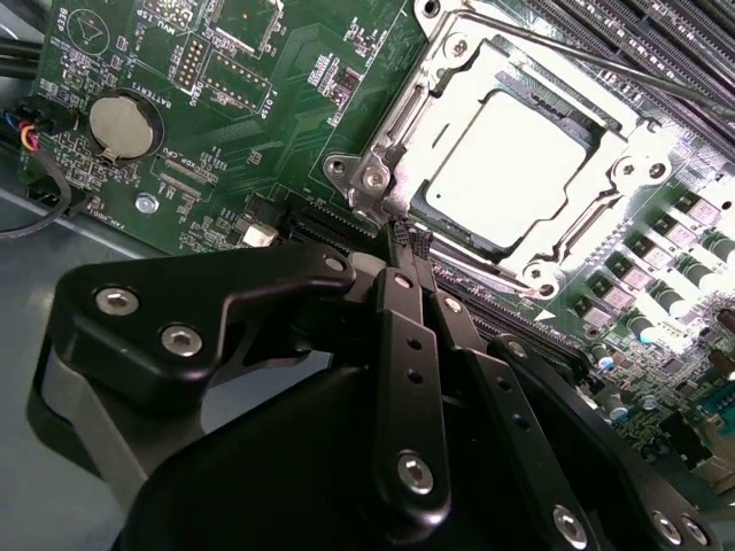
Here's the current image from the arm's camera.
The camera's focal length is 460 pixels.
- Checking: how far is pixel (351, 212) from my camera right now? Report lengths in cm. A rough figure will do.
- Roughly 16 centimetres.
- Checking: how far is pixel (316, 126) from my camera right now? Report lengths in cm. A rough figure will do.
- Roughly 15 centimetres.
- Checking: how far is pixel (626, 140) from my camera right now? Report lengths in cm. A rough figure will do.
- Roughly 14 centimetres.
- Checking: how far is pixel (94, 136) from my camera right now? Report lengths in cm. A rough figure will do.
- Roughly 14 centimetres.
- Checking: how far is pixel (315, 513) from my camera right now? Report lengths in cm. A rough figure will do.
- Roughly 6 centimetres.
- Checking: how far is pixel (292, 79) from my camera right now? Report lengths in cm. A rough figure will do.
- Roughly 14 centimetres.
